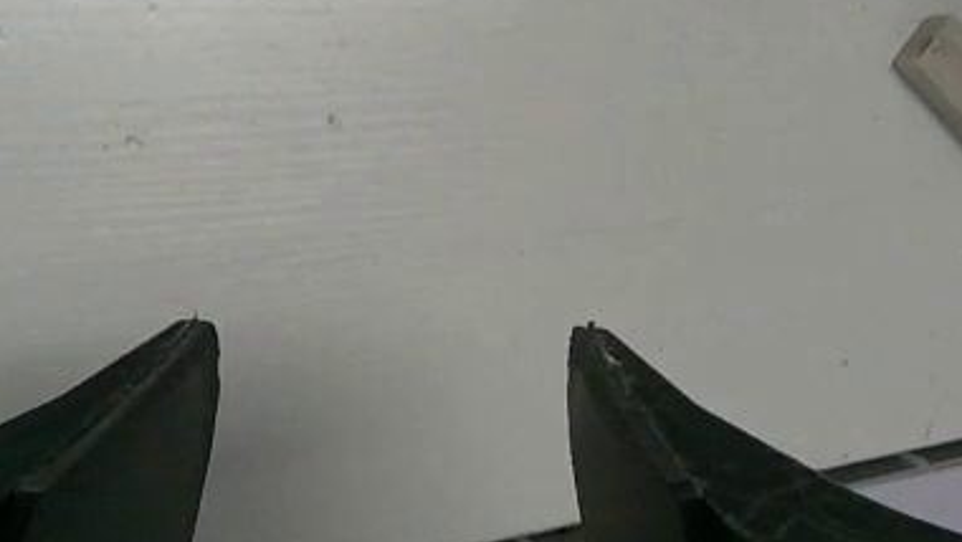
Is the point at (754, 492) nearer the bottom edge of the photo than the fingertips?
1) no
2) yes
2)
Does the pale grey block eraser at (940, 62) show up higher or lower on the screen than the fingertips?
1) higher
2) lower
1)
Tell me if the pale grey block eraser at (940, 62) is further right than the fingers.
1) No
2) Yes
2)
